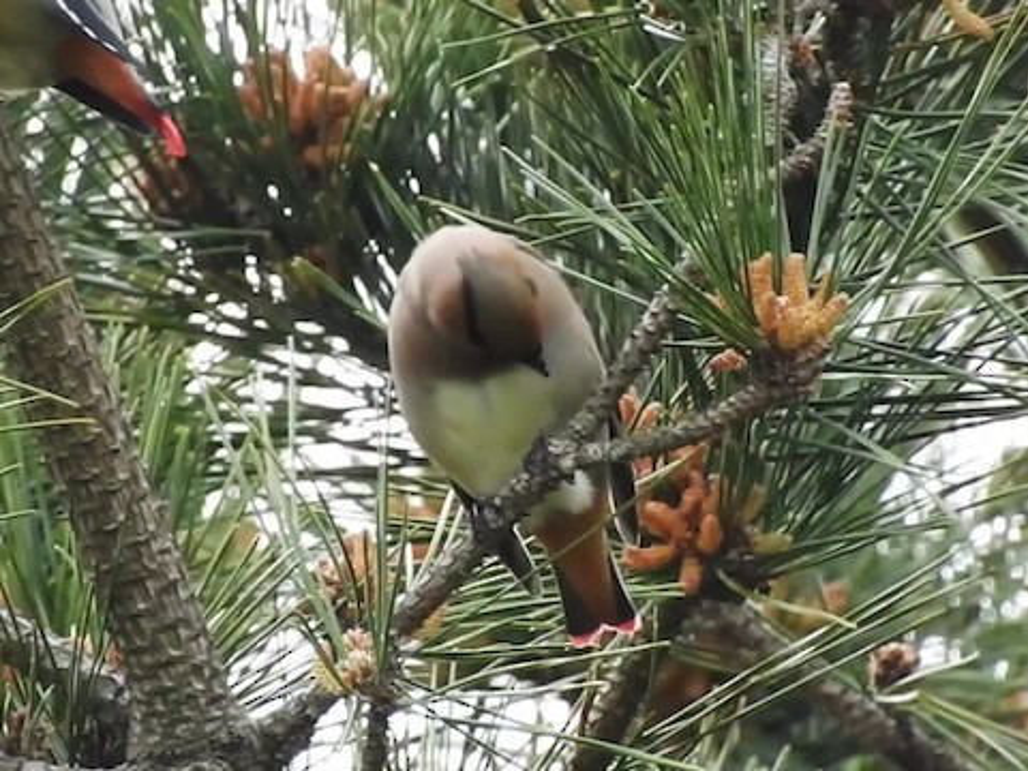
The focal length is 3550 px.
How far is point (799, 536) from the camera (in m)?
1.207
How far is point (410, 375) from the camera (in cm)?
124.1
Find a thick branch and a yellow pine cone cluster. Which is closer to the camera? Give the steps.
Thick branch: at (575, 461), depth ≈ 101.6 cm
Yellow pine cone cluster: at (686, 506), depth ≈ 119.6 cm
Depths: 101.6 < 119.6
Closer: thick branch
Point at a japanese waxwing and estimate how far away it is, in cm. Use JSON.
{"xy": [506, 397], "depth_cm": 123.4}
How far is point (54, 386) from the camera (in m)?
1.029
